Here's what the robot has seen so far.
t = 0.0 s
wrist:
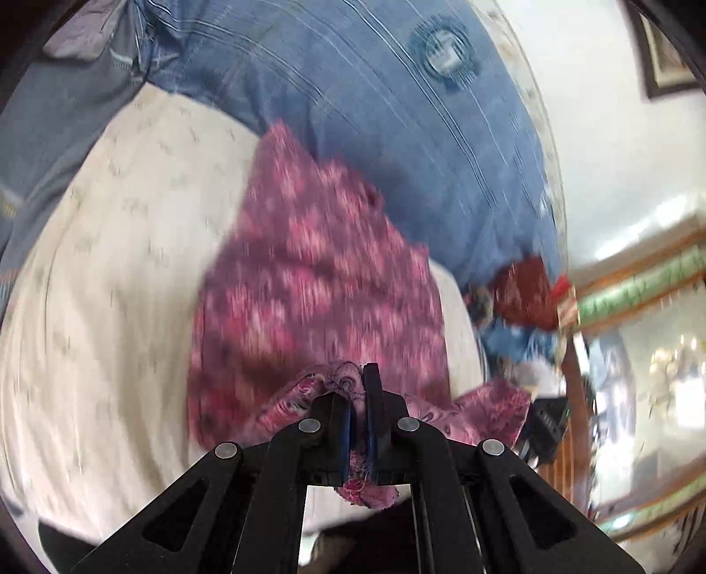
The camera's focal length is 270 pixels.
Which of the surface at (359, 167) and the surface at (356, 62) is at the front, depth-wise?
The closer one is the surface at (356, 62).
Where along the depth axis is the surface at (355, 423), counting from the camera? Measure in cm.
9.6 centimeters, roughly.
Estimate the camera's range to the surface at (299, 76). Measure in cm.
That's 26.8 centimeters.
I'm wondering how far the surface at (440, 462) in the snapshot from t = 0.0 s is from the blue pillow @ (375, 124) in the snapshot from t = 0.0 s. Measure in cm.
I get 44.5 centimeters.
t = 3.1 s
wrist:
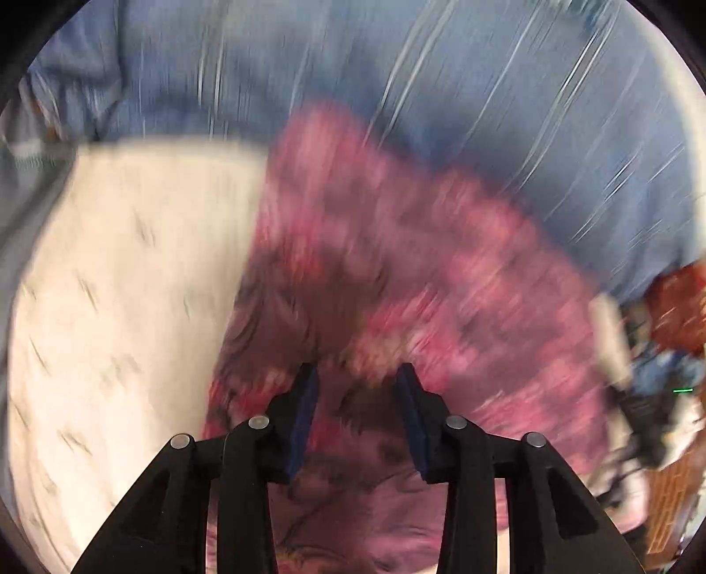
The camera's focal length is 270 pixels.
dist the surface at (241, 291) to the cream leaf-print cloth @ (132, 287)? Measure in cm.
6.3 centimeters
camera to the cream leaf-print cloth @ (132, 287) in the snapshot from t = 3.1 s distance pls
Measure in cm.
Around 10.8 centimeters.
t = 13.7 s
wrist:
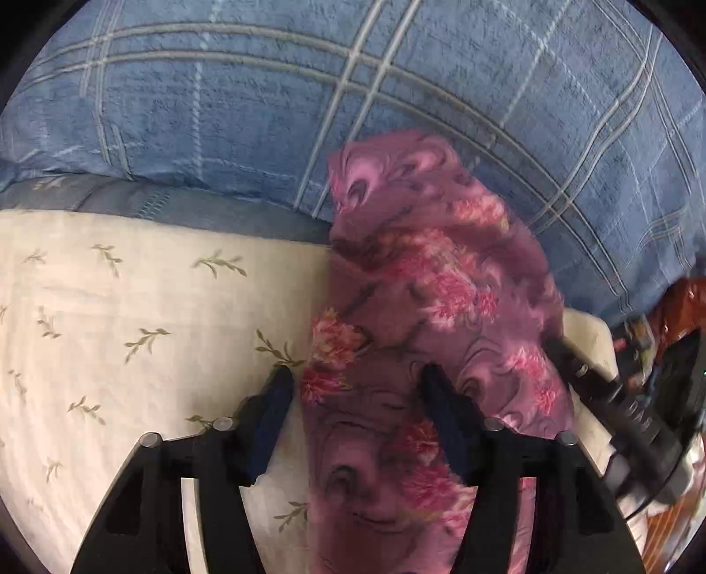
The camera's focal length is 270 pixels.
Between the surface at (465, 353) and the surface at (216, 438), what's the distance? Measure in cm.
Around 9.7 centimeters.
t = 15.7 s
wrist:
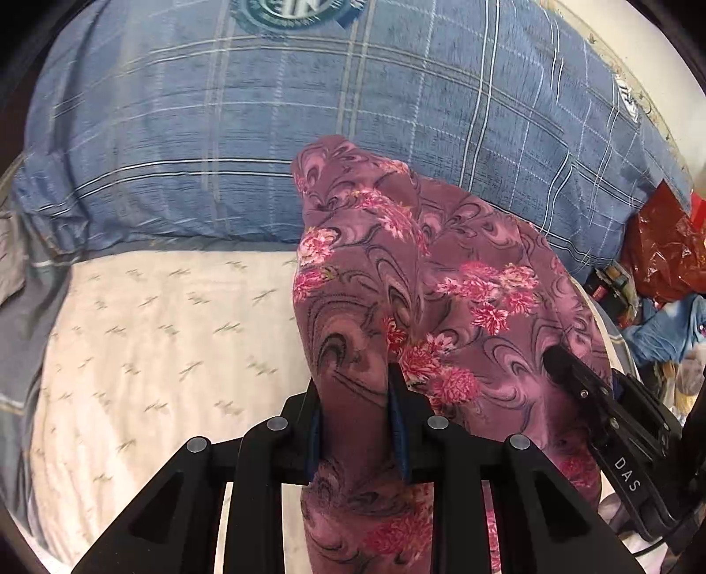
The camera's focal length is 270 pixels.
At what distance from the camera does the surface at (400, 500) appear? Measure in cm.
Roughly 8.8 centimeters from the viewpoint.
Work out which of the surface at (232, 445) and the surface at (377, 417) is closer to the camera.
The surface at (232, 445) is closest.
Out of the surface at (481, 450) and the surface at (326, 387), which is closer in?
The surface at (481, 450) is closer to the camera.
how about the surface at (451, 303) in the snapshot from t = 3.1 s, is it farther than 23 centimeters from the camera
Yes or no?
No.
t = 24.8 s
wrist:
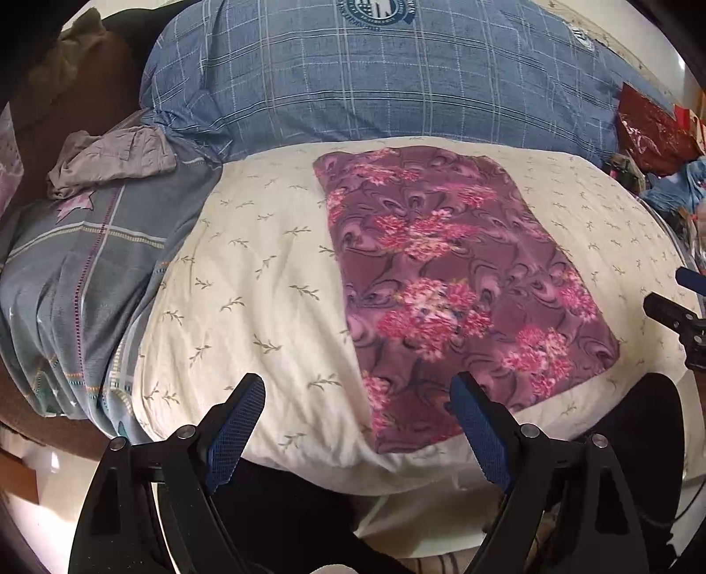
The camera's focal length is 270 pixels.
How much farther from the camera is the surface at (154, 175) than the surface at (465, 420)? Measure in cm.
About 27.8 centimeters.
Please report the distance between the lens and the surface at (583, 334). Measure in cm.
The surface at (583, 334) sits about 17.9 centimeters away.
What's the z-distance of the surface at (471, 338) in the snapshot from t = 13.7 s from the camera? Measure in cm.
The camera is 10.7 centimeters from the surface at (471, 338) in the snapshot from t = 13.7 s.
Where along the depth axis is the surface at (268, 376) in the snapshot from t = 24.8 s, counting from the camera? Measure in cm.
20.7 centimeters or so.
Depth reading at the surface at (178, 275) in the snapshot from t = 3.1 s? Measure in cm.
The camera is 12.1 centimeters from the surface at (178, 275) in the snapshot from t = 3.1 s.
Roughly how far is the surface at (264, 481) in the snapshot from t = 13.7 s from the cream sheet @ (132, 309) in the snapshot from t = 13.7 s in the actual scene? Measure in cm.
Approximately 10.3 centimeters.
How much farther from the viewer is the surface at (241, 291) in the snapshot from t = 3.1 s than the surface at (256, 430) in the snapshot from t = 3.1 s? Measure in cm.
It's 5.9 centimeters deeper.
